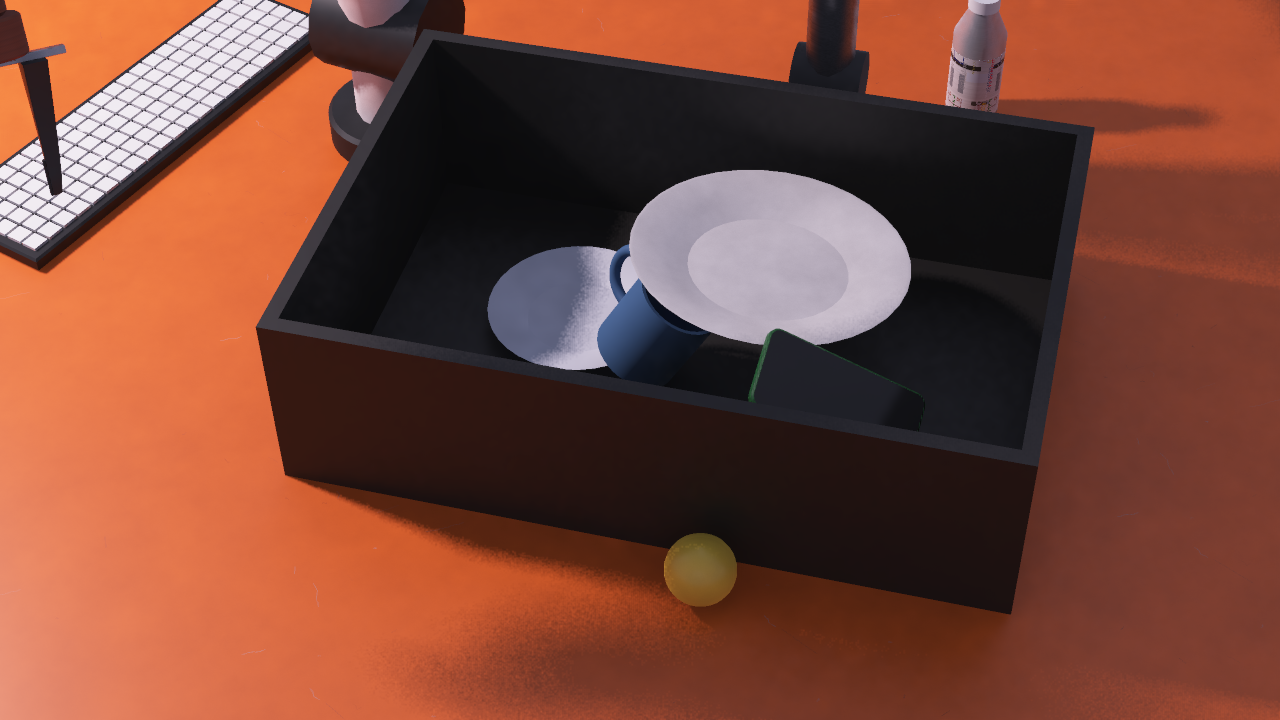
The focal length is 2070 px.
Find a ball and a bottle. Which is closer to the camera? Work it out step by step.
Ball: at (700, 569), depth ~ 156.8 cm
Bottle: at (977, 57), depth ~ 195.8 cm
Comparison: 156.8 < 195.8
Closer to the camera: ball
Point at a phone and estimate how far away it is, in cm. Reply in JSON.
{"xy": [830, 385], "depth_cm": 163.1}
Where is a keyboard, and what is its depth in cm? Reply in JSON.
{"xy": [145, 122], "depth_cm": 201.9}
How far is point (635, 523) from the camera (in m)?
1.637
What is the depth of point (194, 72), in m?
2.075
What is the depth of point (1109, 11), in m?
2.159
